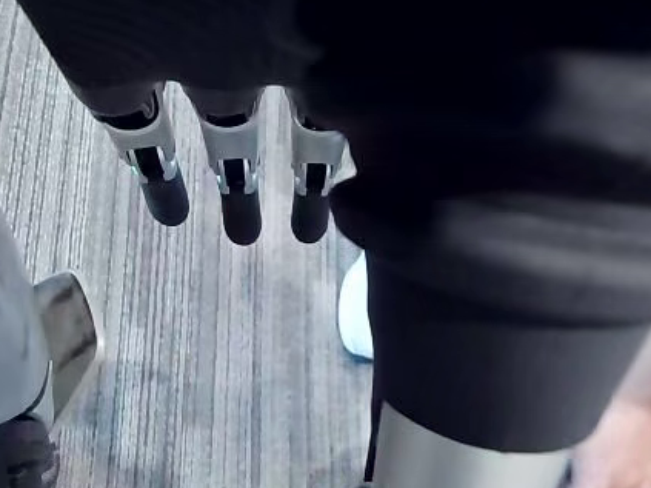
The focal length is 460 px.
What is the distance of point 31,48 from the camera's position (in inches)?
15.43

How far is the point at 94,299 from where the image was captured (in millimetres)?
367

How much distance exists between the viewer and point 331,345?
1.547 feet

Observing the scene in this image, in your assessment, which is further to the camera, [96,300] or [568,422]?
[96,300]

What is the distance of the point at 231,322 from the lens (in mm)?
421

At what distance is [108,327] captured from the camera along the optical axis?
0.367 m

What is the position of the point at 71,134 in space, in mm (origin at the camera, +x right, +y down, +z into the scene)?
(-206, -87, 393)

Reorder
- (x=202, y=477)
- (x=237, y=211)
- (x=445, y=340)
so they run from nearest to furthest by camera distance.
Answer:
(x=445, y=340), (x=237, y=211), (x=202, y=477)

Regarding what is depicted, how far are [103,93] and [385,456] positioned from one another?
90 mm

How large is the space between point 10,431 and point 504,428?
8.29 inches

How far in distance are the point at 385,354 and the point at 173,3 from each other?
0.059 metres

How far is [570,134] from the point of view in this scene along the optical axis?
53mm

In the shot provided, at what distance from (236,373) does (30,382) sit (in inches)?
8.63

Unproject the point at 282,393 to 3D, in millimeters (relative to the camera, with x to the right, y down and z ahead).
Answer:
(-41, 142, 427)

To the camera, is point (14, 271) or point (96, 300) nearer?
point (14, 271)

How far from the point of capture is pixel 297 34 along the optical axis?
0.211 feet

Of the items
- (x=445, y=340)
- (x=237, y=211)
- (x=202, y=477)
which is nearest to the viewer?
(x=445, y=340)

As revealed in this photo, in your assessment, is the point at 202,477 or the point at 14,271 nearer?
the point at 14,271

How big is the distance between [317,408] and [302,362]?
0.048 m

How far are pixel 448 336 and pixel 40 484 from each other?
23.3 centimetres

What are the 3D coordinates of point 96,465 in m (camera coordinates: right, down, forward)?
(-0.173, 0.167, 0.334)

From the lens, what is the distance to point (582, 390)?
0.065 metres

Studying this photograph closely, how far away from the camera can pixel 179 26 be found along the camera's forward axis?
6.9 cm
